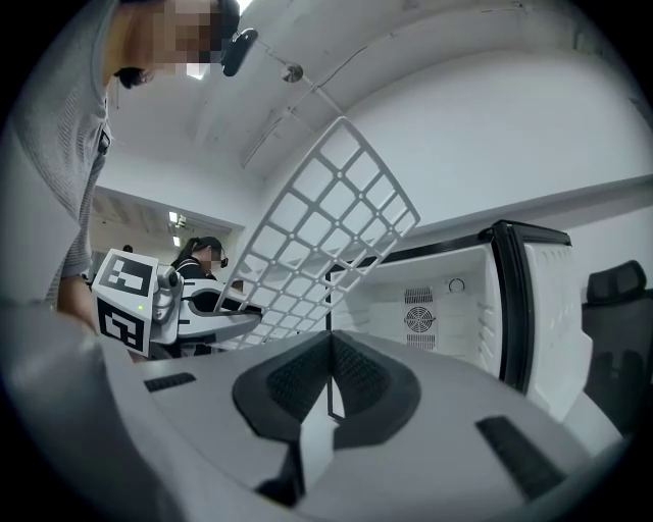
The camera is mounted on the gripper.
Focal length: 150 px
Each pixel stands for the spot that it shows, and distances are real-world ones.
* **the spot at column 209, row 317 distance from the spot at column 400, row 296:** 54 cm.
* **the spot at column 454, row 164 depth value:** 73 cm.
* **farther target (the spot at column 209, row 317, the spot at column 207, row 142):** The spot at column 207, row 142.
